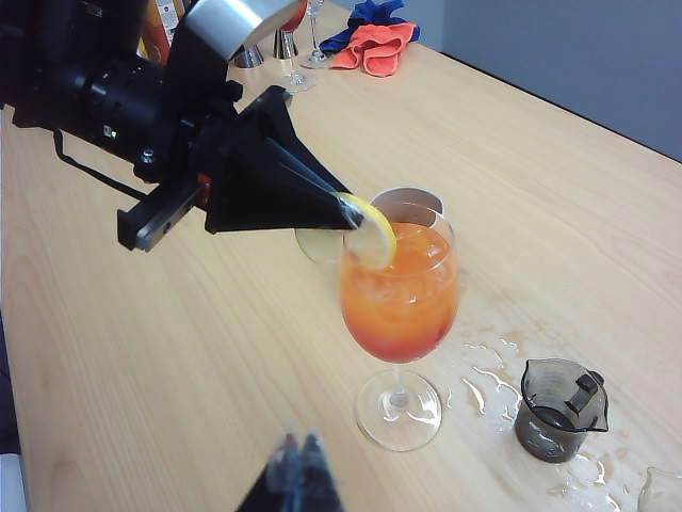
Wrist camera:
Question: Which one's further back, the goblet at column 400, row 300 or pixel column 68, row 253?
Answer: I'd go with pixel column 68, row 253.

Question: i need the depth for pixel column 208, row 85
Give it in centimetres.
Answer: 24.5 centimetres or so.

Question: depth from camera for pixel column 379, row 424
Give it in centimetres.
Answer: Somewhere near 40.7 centimetres.

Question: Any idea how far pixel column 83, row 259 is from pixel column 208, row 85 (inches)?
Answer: Looks like 17.0 inches.

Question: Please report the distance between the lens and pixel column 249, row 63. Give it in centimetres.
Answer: 95.1 centimetres, roughly.

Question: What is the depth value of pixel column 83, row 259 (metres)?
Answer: Roughly 0.587 metres.

